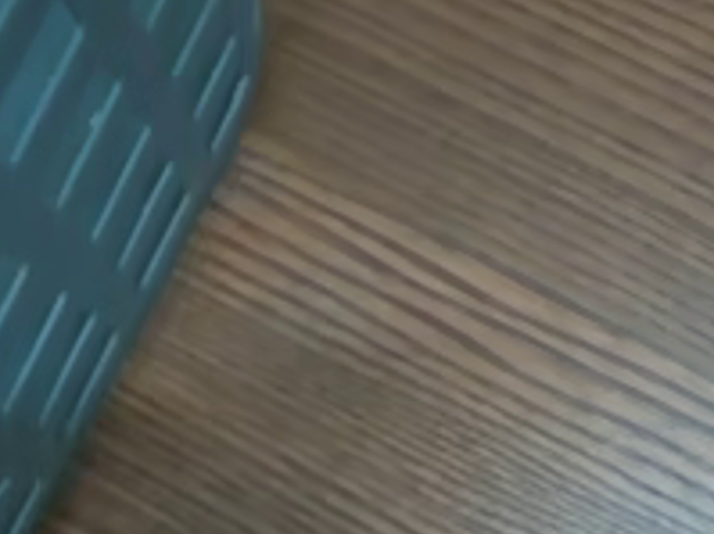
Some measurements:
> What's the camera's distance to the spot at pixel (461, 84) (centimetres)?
34.6
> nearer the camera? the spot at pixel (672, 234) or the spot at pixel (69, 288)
spot at pixel (69, 288)
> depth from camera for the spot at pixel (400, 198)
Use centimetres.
33.9
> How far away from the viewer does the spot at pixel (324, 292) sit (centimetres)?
33.5
